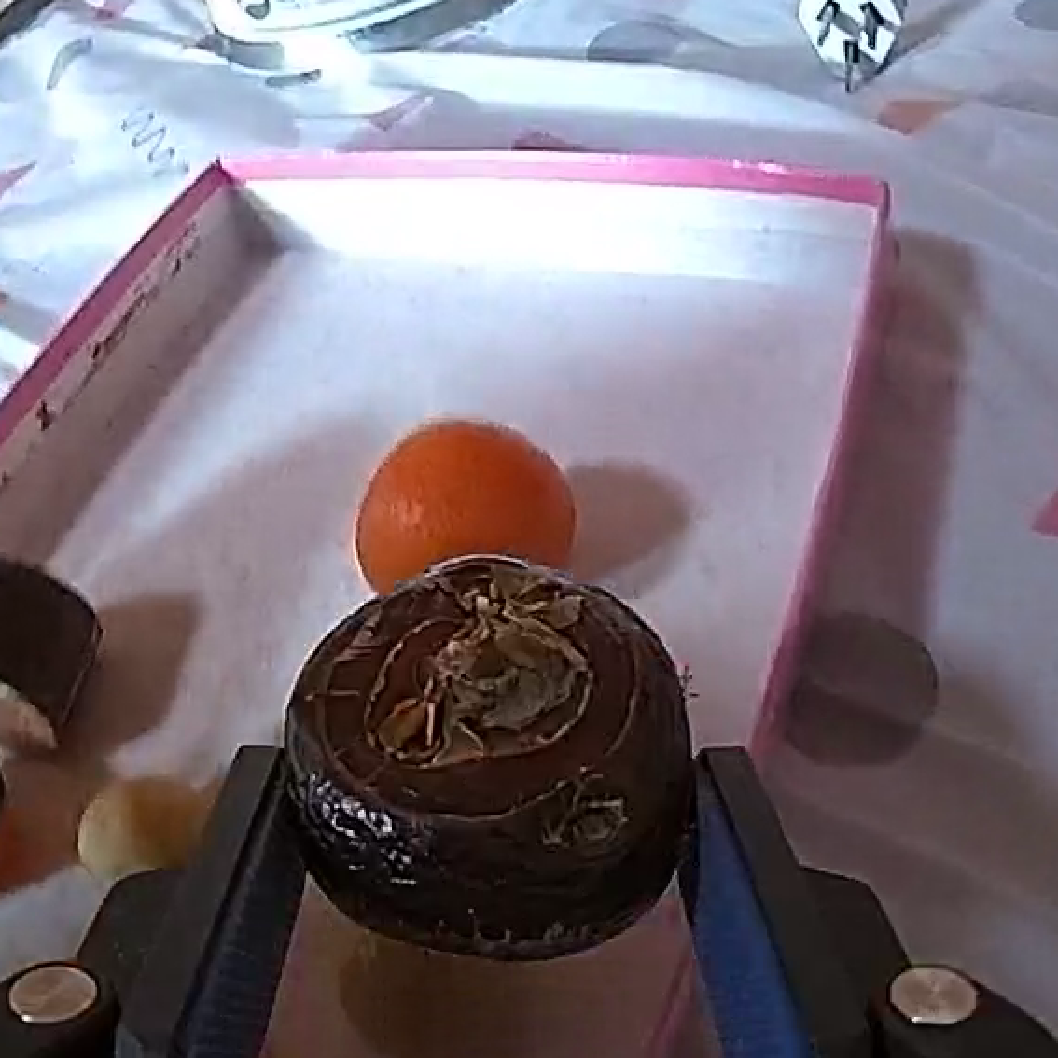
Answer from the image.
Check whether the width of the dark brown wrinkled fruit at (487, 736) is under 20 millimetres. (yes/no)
no

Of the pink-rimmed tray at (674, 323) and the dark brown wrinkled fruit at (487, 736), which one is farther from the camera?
pink-rimmed tray

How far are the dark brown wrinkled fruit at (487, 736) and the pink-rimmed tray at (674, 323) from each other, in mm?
168

